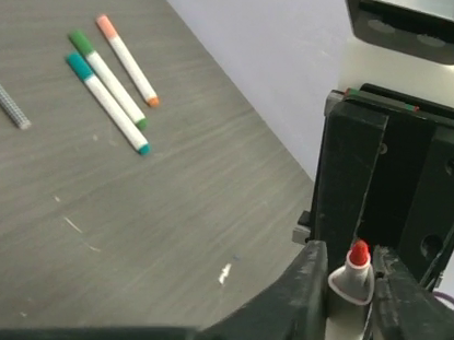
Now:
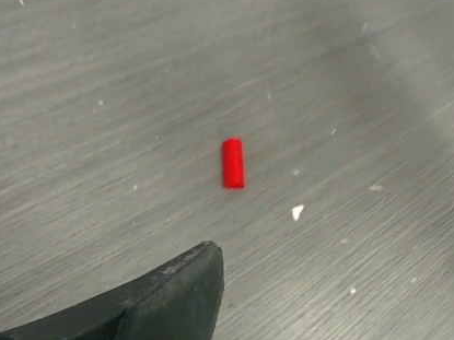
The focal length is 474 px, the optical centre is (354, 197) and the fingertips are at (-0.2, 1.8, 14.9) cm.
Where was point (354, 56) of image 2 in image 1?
[47, 229]
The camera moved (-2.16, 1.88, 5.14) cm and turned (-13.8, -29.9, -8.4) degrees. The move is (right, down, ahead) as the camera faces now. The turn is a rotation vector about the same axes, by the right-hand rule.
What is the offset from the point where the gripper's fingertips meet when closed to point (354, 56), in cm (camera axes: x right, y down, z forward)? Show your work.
In image 1: (47, 229)
Lens distortion: small
Corrected for the turn = (47, 229) rotated by (13.8, 29.9, 8.4) degrees = (333, 94)
Shift in y = 94 − 56 = 38 px
Pixels from centre = 94 − 197 = -103 px
Depth = (focal length × move down − pixels from centre × move ahead) ÷ shift = (474 × 1.88 − (-103) × 5.14) ÷ 38 = (891.12 − (-529.42)) ÷ 38 = 1420.54 ÷ 38 = 37.4 cm
Right of the camera = (x − centre x) × depth ÷ focal length = (354 − 354) × 37.4 ÷ 474 = 0.0 cm
Down from the camera = (y − centre y) × depth ÷ focal length = (56 − 197) × 37.4 ÷ 474 = -11.1 cm
From the fingertips = (right, down, depth) − fingertips = (0.0, -11.1, 37.4) − (-0.2, 1.8, 14.9) = (0.2, -12.9, 22.5) cm
Would closing now pinch that exact spot? no
